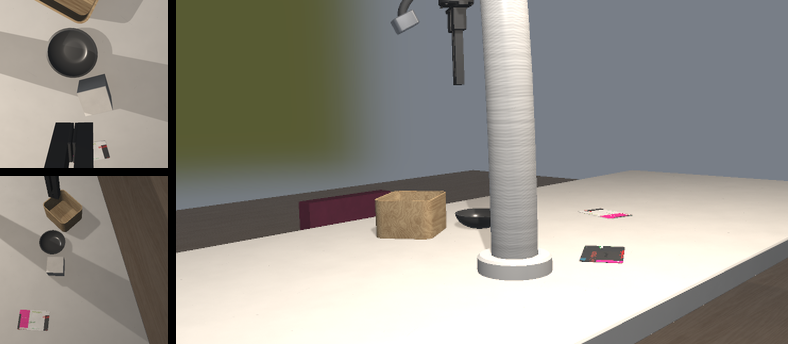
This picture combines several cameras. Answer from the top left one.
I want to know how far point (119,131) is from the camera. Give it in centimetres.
40.0
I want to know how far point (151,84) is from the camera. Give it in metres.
0.347
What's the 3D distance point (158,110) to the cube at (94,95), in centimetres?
14.7
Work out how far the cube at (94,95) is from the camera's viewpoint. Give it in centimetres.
30.9
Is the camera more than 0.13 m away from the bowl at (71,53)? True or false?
True.
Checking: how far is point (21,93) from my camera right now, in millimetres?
371
